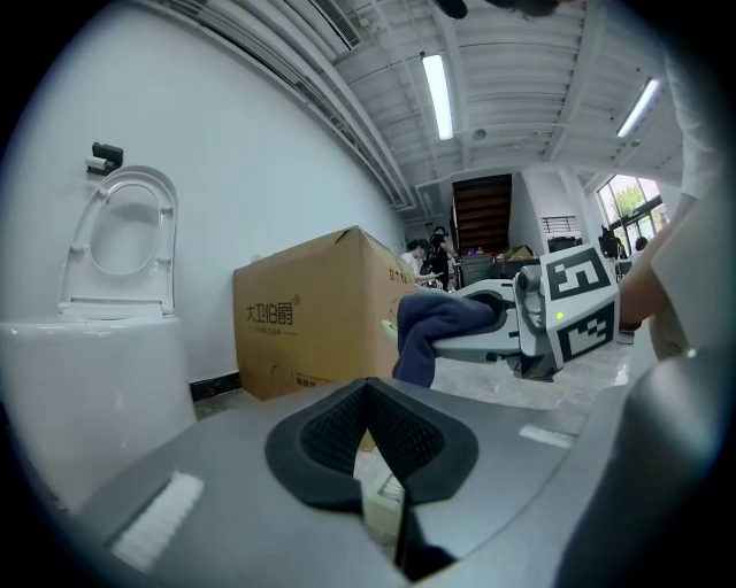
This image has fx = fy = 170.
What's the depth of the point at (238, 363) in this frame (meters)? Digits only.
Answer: 0.766
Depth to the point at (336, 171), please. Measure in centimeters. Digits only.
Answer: 172.5
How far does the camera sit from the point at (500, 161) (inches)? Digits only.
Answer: 85.1
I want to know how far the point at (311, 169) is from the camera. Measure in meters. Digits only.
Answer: 1.360
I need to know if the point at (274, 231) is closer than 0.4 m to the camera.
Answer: No
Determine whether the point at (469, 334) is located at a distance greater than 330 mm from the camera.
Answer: No
